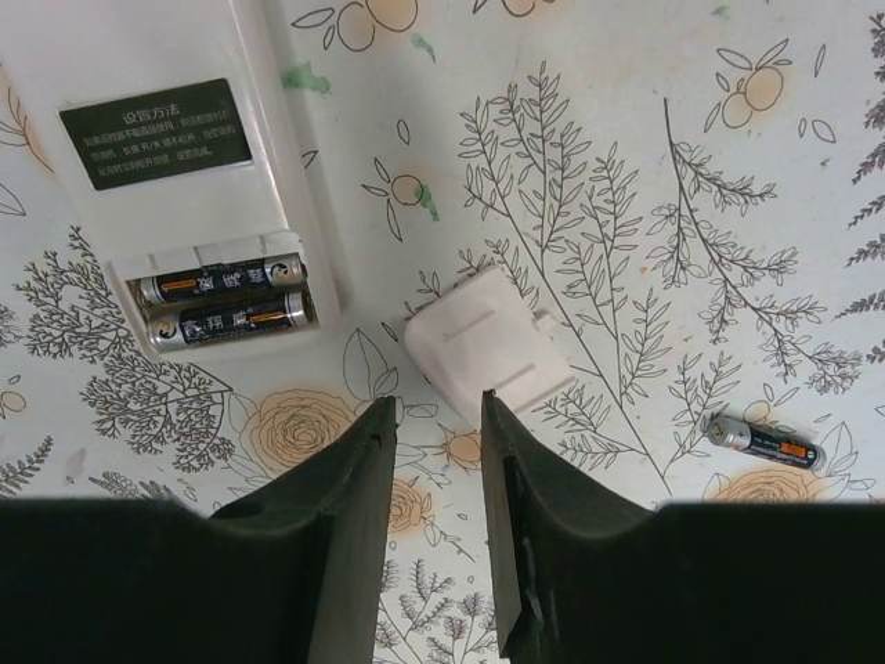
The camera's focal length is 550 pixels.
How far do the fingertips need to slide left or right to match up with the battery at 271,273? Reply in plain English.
0.042 m left or so.
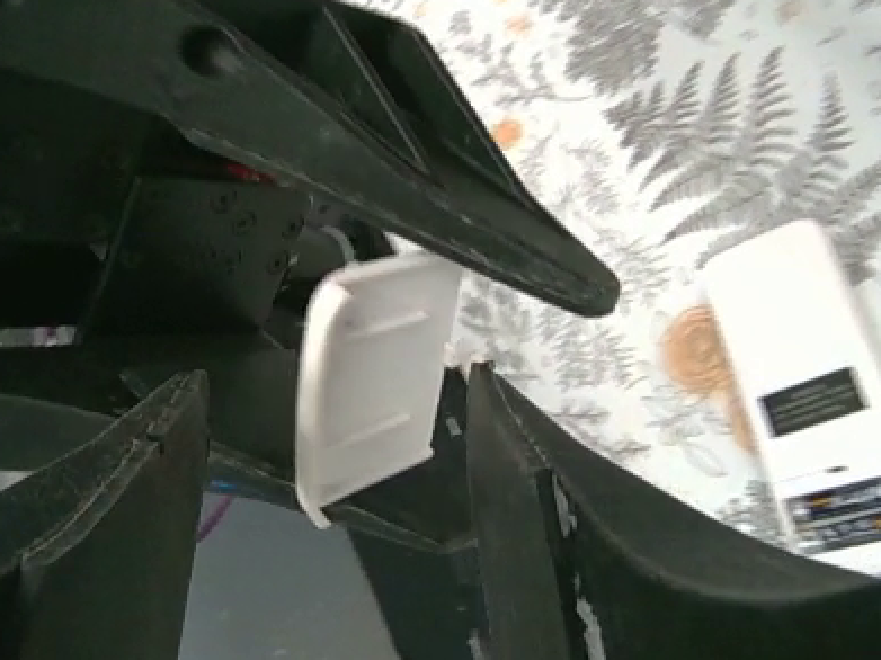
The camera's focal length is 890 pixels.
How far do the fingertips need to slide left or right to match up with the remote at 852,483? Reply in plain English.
0.189 m right or so.
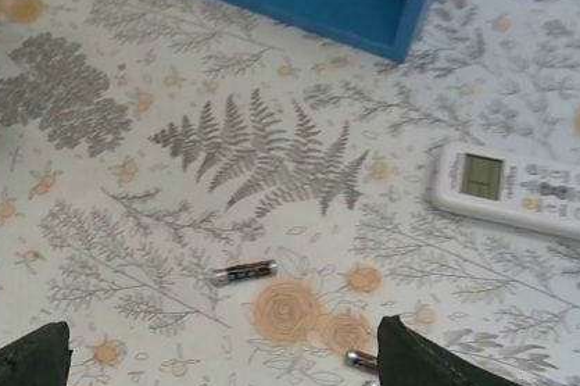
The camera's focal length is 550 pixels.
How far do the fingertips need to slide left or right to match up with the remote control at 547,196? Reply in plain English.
0.204 m right or so.
